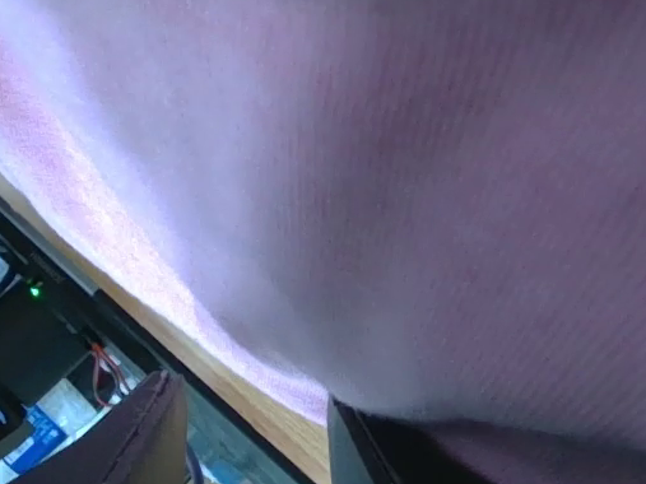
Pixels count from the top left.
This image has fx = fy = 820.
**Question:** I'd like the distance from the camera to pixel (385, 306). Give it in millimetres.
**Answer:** From the viewpoint of this photo, pixel (385, 306) is 99 mm away.

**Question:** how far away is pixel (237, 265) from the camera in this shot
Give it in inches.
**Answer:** In this image, the depth of pixel (237, 265) is roughly 4.6 in.

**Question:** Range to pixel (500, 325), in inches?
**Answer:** In camera coordinates, pixel (500, 325) has a depth of 3.4 in.

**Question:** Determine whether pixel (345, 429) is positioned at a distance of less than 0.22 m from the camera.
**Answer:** Yep.

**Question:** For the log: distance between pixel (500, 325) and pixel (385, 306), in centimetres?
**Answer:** The 3D distance between pixel (500, 325) and pixel (385, 306) comes to 1.7 cm.

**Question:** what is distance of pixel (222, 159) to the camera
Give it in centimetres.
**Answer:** The distance between the lens and pixel (222, 159) is 10.1 cm.

